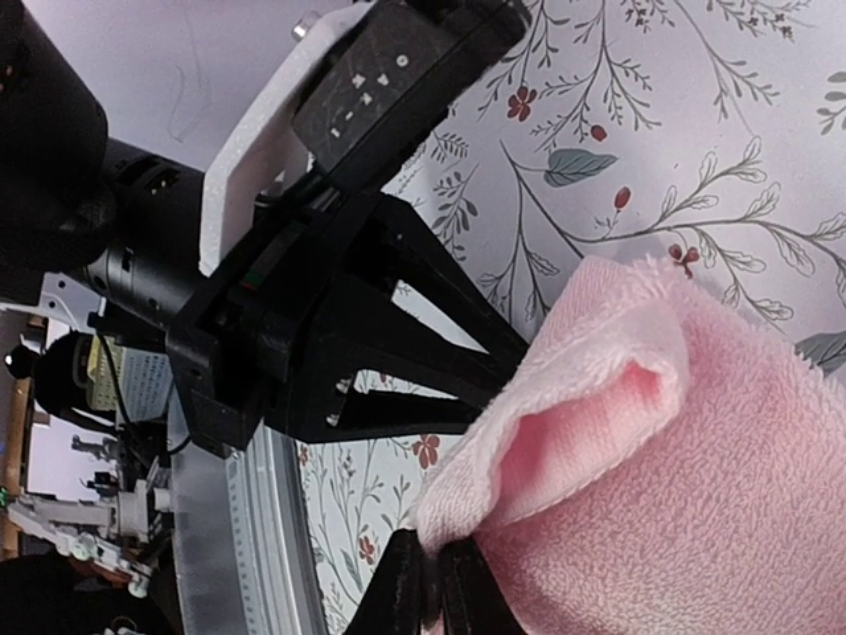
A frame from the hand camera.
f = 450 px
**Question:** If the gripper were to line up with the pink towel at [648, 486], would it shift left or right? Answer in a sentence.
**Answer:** Aligning the TCP with the pink towel at [648, 486] requires a shift to the right.

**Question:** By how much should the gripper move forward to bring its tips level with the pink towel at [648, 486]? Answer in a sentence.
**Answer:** Along where the gripper points, the separation between its tips and the pink towel at [648, 486] is 5 millimeters.

